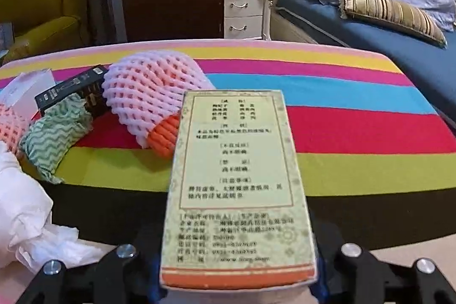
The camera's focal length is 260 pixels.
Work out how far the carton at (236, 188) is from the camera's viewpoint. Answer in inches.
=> It's about 4 inches away.
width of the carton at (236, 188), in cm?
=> Maybe 5 centimeters.
